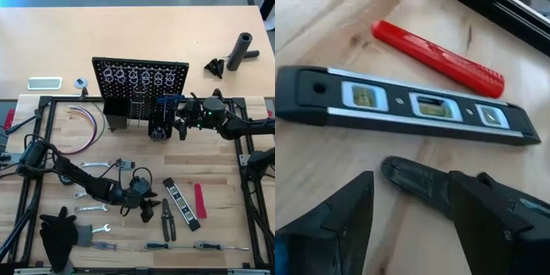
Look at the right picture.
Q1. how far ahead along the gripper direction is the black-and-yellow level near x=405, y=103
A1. approx. 84 millimeters

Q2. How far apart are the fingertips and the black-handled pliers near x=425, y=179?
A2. approx. 50 millimeters

